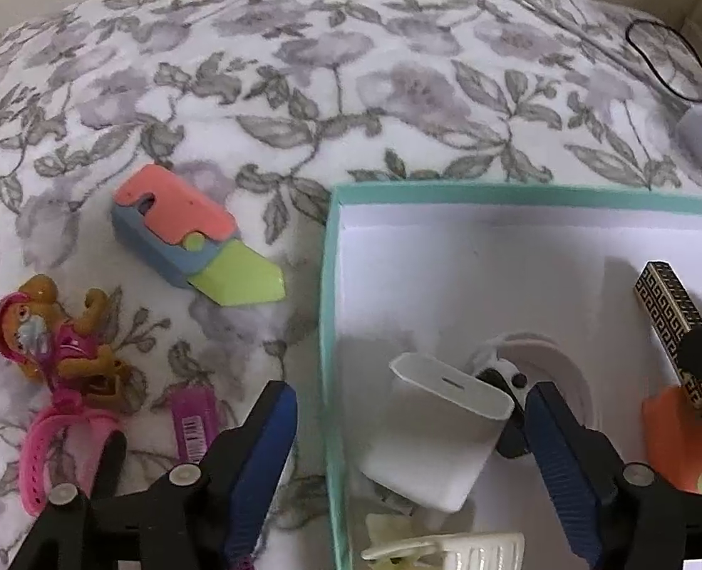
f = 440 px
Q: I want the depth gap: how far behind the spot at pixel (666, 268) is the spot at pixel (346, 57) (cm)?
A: 9.6 cm
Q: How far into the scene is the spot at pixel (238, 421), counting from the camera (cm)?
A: 17.5 cm
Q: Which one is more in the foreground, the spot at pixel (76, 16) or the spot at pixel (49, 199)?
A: the spot at pixel (49, 199)
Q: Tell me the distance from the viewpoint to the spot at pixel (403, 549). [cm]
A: 11.7 cm
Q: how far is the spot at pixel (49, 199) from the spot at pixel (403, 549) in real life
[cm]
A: 26.7 cm
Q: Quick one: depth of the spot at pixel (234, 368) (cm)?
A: 18.5 cm
